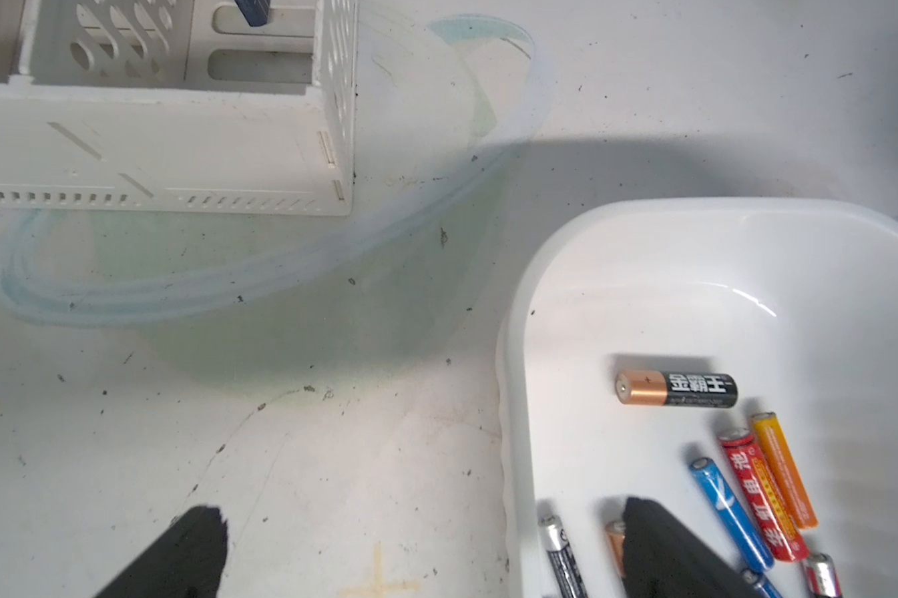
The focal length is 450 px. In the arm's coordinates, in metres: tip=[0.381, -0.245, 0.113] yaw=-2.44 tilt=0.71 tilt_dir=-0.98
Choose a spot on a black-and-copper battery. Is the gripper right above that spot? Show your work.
Black-and-copper battery: pixel (682, 389)
Spot straight below the gripper: (401, 436)
Offset right in the image ≈ 0.118 m
Offset up in the image ≈ 0.017 m
Image right, in the arm's axes = (cos(yaw), sin(yaw)) = (cos(-2.44), sin(-2.44)) = (-0.764, -0.645)
Image up, in the arm's axes = (-sin(yaw), cos(yaw)) = (0.645, -0.764)
Move = offset right × image right + offset up × image up = 0.118 × (-0.764, -0.645) + 0.017 × (0.645, -0.764) = (-0.079, -0.089) m
Goal = tip + move = (0.381, -0.245) + (-0.079, -0.089) = (0.302, -0.334) m
Distance to move = √((-0.079)² + (-0.089)²) = 0.119 m
Lined up (within 0.02 m)? 0.119 ≥ 0.02, so no
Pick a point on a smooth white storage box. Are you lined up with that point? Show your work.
Smooth white storage box: pixel (793, 295)
Spot straight below the gripper: (401, 436)
Offset right in the image ≈ 0.181 m
Offset up in the image ≈ 0.056 m
Image right, in the arm's axes = (cos(yaw), sin(yaw)) = (cos(-2.44), sin(-2.44)) = (-0.764, -0.645)
Image up, in the arm's axes = (-sin(yaw), cos(yaw)) = (0.645, -0.764)
Move = offset right × image right + offset up × image up = 0.181 × (-0.764, -0.645) + 0.056 × (0.645, -0.764) = (-0.102, -0.160) m
Goal = tip + move = (0.381, -0.245) + (-0.102, -0.160) = (0.279, -0.405) m
Distance to move = √((-0.102)² + (-0.160)²) = 0.190 m
Lined up (within 0.02 m)? 0.190 ≥ 0.02, so no
